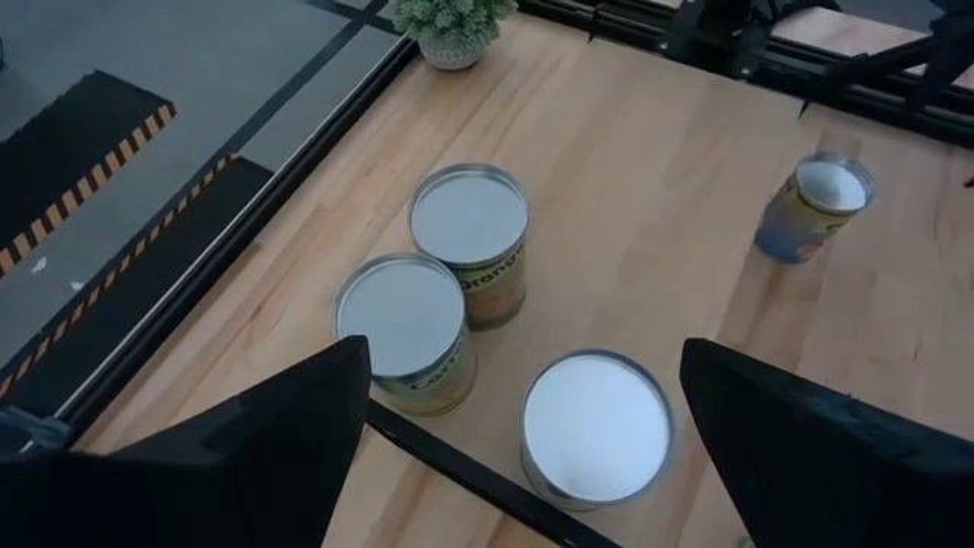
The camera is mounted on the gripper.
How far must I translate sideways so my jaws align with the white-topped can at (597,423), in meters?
Right by 0.038 m

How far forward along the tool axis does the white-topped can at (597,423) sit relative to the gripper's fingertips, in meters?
About 0.090 m

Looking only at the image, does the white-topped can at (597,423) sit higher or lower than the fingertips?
Lower

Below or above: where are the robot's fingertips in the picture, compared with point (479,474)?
Above

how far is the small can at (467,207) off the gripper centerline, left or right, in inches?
Left by 0.9 in

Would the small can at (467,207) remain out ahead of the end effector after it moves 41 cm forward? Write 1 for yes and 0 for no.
0

